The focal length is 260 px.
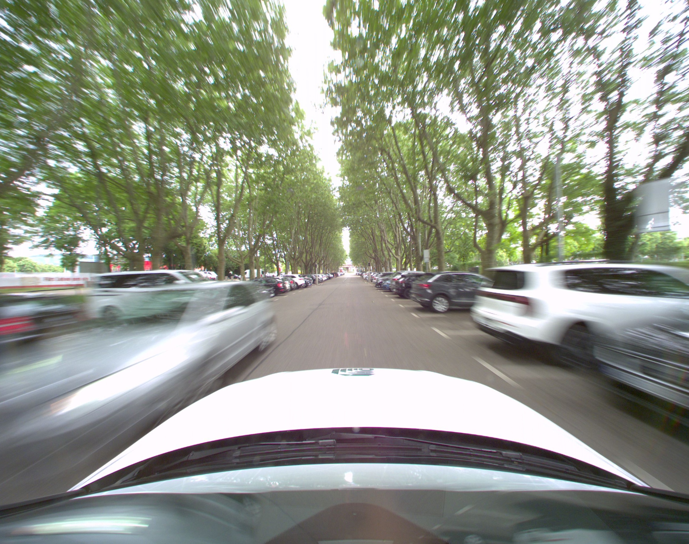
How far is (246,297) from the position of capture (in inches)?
196

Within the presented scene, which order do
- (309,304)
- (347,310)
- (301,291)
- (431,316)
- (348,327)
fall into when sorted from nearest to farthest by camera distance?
1. (348,327)
2. (431,316)
3. (347,310)
4. (309,304)
5. (301,291)

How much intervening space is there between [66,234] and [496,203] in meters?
59.1

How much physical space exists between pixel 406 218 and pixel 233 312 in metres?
29.0

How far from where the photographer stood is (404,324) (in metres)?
7.18

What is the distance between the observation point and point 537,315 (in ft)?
13.3

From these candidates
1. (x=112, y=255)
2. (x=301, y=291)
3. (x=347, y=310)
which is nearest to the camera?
(x=347, y=310)

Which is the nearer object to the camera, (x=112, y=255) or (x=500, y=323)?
(x=500, y=323)

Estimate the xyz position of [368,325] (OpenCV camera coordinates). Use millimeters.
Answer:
(531, 1526, 7260)

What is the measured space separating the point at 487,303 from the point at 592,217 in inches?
801

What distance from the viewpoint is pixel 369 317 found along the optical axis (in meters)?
8.45

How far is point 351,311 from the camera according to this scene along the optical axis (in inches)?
390

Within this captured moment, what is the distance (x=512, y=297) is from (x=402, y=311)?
535 centimetres

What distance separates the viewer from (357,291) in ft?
64.8

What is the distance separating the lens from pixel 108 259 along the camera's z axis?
4628 cm

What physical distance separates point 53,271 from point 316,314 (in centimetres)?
4697

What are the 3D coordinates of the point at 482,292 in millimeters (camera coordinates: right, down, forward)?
(2682, 446, 5192)

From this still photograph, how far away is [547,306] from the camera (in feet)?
13.2

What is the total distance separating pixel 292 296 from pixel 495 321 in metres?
15.5

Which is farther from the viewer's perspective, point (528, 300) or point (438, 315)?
point (438, 315)

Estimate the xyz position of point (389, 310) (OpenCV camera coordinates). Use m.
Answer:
(1.53, 1.53, 9.93)

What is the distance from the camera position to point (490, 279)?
5.08m

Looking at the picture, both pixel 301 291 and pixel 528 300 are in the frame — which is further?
pixel 301 291
